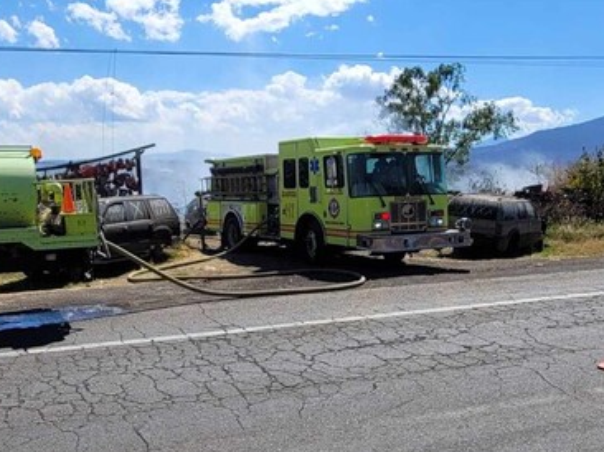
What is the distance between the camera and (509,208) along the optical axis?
19489 millimetres

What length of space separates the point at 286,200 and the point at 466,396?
36.7 ft

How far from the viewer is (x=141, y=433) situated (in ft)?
15.8

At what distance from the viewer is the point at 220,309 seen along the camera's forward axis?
965 centimetres

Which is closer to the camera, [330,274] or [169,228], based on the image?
[330,274]

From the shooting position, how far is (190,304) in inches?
397

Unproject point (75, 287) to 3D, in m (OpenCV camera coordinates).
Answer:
(-4.13, 1.13, 13.21)

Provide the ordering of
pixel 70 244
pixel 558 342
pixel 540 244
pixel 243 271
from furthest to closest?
pixel 540 244 > pixel 243 271 > pixel 70 244 > pixel 558 342

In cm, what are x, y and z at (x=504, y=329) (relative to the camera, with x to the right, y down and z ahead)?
(208, 106, 798)

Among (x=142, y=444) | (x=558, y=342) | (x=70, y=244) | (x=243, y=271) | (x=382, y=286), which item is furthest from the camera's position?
(x=243, y=271)

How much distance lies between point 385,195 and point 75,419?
10.1 m

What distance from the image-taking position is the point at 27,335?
26.4 feet

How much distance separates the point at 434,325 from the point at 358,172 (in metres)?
6.56

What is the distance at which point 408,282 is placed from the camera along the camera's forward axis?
12.2m

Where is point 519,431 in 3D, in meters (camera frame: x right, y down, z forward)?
(1.34, 1.28, 4.85)

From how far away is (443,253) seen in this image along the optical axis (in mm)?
20231

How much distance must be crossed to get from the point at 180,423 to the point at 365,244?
9.36 m

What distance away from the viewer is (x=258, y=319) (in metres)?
8.84

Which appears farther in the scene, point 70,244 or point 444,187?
point 444,187

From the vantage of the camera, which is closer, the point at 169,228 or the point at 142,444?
the point at 142,444

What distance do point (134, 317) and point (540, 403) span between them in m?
5.32

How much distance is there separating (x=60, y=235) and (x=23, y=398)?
11.9ft

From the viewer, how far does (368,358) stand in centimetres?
678
